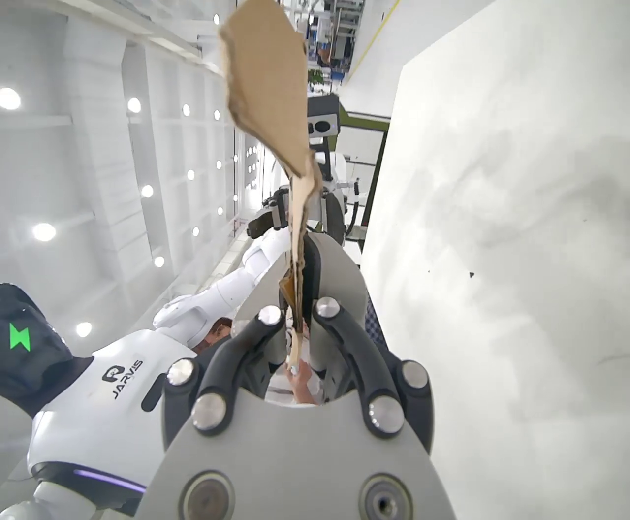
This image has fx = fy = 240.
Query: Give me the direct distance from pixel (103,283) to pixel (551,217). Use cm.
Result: 536.9cm
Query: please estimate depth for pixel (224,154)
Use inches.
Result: 238.4in
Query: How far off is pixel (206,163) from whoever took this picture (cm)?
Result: 551.6cm
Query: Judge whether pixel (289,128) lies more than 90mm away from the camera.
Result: No
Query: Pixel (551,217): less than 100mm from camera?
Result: No
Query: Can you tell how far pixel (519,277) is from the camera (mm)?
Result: 214mm
